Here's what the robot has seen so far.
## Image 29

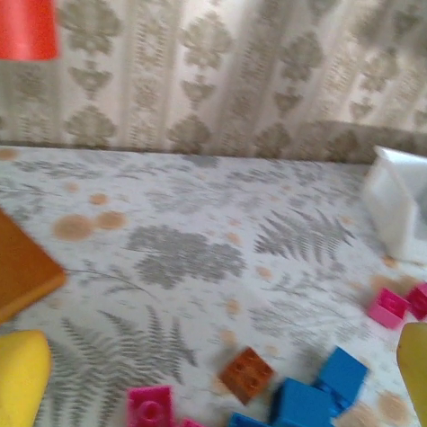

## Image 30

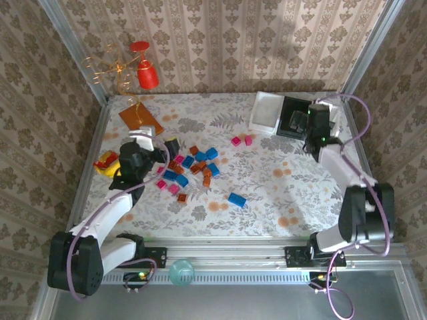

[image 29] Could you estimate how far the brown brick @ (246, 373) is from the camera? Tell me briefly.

In camera coordinates, the brown brick @ (246, 373) has a depth of 11.0 in.

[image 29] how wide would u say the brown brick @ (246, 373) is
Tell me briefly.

The width across the brown brick @ (246, 373) works out to 1.4 in.

